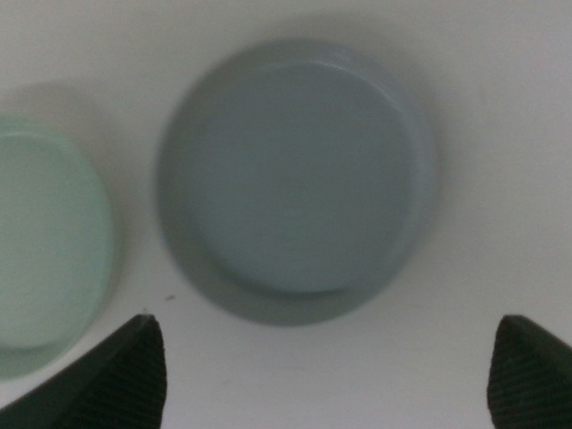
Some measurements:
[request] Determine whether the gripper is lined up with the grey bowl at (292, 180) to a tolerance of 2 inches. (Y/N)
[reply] Y
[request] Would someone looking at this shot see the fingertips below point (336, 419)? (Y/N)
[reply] N.
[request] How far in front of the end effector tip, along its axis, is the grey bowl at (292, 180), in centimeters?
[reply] The grey bowl at (292, 180): 24.1 centimeters.
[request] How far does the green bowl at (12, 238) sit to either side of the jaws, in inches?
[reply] It's 8.6 inches left.
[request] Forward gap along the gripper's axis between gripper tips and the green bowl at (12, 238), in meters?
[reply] 0.268 meters forward.
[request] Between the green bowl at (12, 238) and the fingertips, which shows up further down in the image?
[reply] The fingertips are further down in the image.
